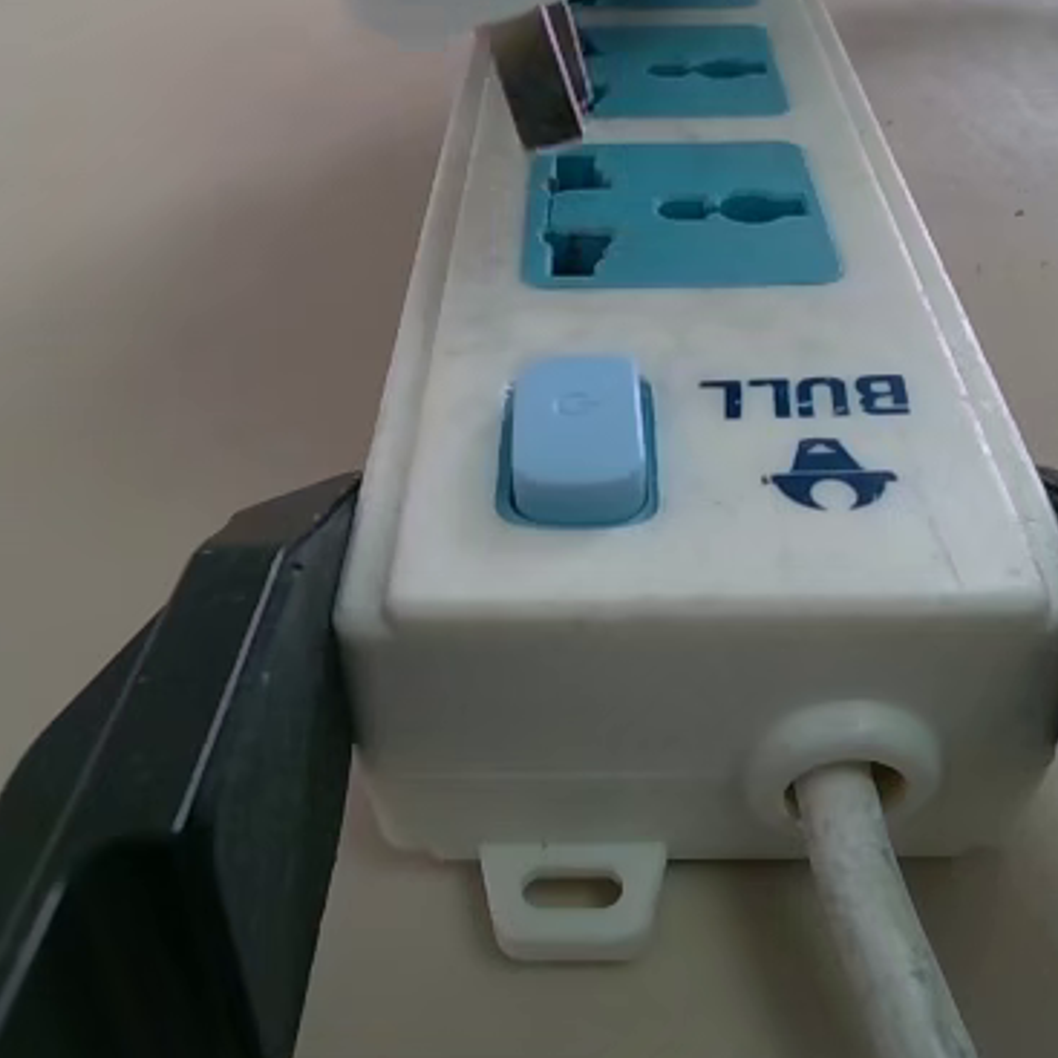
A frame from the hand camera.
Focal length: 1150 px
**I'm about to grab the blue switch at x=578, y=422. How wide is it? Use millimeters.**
11 mm.

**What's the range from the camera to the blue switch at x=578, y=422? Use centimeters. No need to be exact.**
9 cm.

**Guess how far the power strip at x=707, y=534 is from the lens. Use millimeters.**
88 mm.

